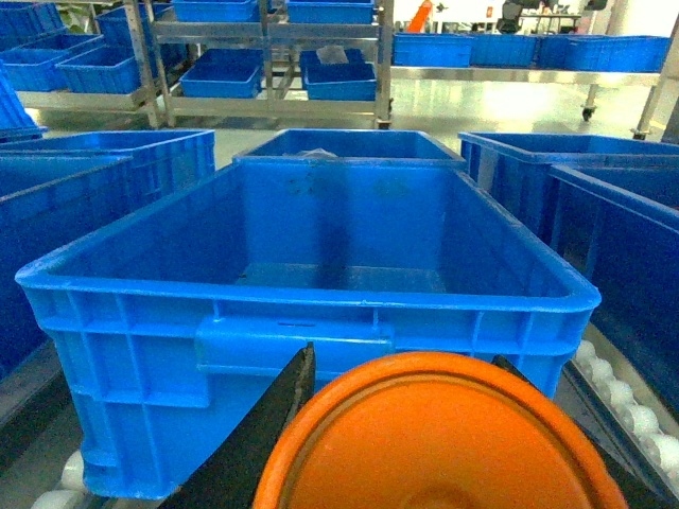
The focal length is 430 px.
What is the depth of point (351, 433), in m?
0.06
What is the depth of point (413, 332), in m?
0.23
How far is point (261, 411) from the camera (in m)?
0.07
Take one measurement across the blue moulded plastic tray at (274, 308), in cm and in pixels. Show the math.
True size: about 32.7 cm
Edge pixels: (63, 364), (539, 240)
Size in pixels = sqrt((539 - 63)^2 + (364 - 240)^2) = 492 px
